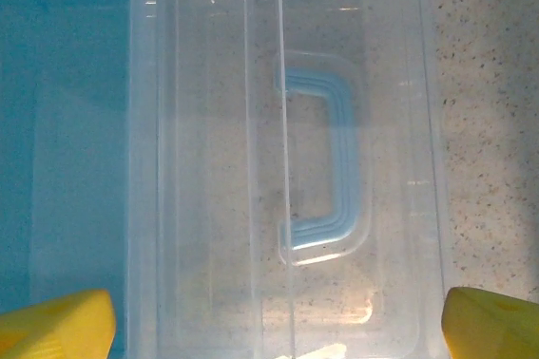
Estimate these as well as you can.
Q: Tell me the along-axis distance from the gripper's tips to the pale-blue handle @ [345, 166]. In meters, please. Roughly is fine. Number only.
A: 0.18
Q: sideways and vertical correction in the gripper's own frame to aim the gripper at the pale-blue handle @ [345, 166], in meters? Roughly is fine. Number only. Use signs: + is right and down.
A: (0.05, 0.05)
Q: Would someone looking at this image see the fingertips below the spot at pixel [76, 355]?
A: no
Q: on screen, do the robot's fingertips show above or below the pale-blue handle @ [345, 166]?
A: below
